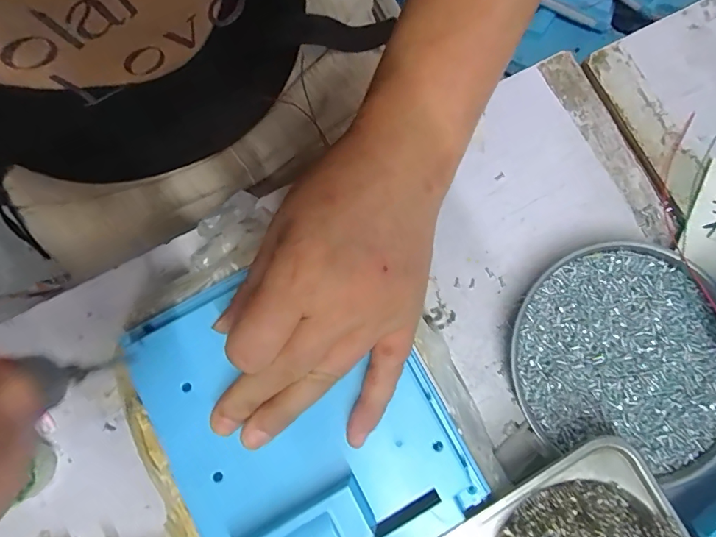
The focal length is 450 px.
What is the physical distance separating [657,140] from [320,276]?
25.0cm

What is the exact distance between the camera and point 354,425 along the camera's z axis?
213mm

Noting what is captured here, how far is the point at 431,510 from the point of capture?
0.698ft

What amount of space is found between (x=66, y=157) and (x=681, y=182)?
16.18 inches

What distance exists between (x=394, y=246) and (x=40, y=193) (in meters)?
0.31

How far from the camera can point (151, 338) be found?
23.6 centimetres

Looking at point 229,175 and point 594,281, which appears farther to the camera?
point 229,175

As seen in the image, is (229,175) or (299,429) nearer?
(299,429)

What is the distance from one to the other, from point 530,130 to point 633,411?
19.0cm

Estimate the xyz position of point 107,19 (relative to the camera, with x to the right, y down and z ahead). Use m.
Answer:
(-0.096, -0.096, 0.185)

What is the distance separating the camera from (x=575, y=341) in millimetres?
267

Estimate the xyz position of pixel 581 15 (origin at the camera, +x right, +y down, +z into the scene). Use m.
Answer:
(0.316, -0.358, 0.601)

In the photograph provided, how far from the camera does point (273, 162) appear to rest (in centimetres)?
35.9

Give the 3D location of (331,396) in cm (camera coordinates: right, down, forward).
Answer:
(-1.2, 6.1, 22.1)

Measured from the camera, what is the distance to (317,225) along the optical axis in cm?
18.5

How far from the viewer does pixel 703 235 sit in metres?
0.27

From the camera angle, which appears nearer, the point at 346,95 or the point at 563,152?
the point at 563,152

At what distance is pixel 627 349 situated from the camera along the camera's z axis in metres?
0.26

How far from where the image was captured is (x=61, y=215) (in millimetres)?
379

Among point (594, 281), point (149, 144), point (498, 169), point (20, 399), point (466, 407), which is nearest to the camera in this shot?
point (20, 399)

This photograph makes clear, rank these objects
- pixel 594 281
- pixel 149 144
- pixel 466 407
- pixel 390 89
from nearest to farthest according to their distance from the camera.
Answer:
pixel 390 89
pixel 466 407
pixel 594 281
pixel 149 144

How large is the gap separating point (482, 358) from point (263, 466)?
0.456ft
